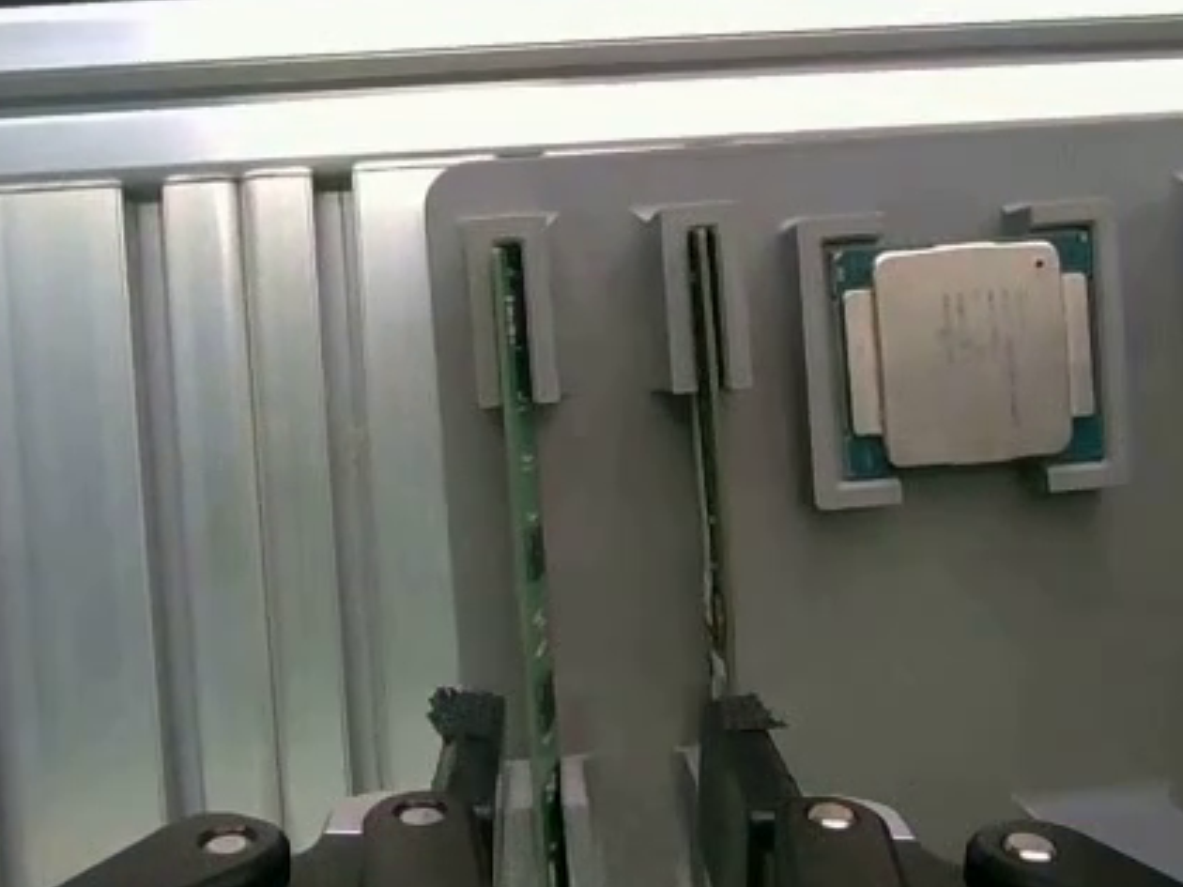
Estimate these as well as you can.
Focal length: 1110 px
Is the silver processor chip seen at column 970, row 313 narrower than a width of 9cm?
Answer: yes
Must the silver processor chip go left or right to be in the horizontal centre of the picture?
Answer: left
